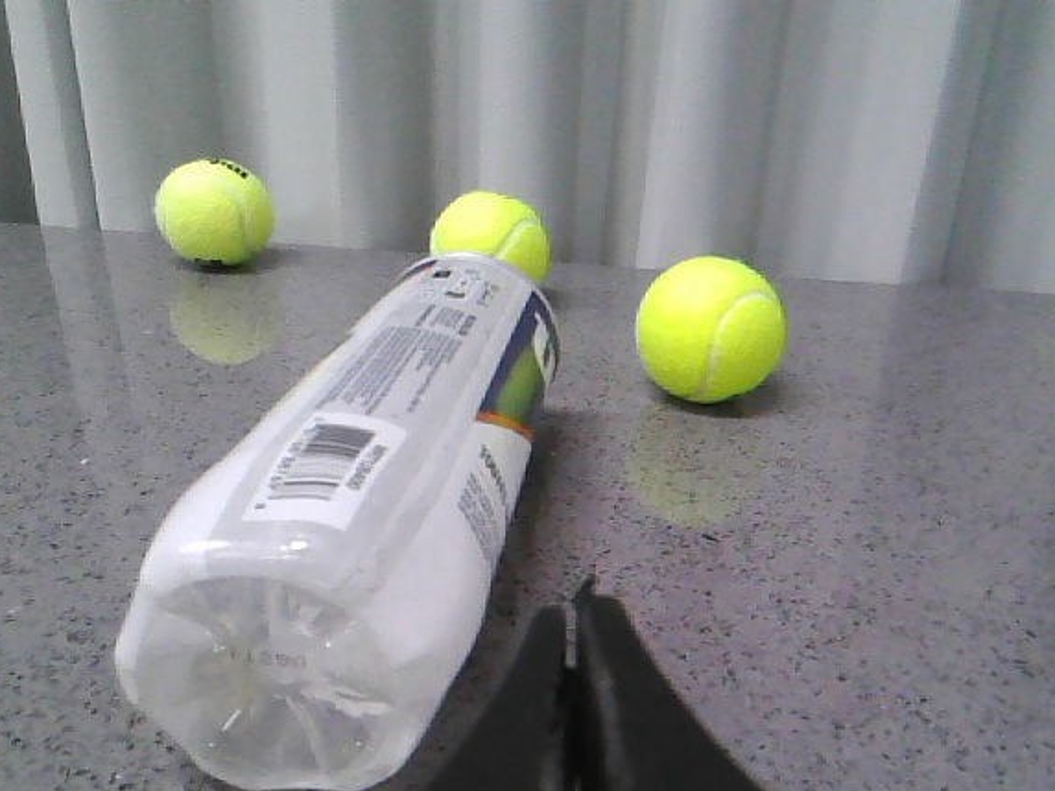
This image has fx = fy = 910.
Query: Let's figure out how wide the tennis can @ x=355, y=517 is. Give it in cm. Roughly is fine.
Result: 7 cm.
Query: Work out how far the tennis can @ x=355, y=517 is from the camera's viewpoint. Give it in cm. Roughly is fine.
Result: 18 cm.
